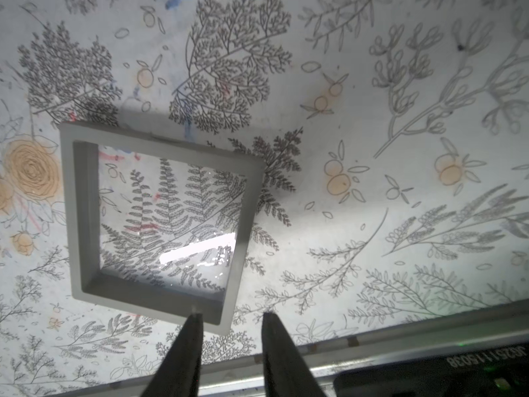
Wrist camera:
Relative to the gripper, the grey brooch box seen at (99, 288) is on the left.
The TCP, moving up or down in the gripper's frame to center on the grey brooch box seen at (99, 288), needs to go 3.3 cm down.
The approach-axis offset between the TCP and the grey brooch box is 4.8 cm.
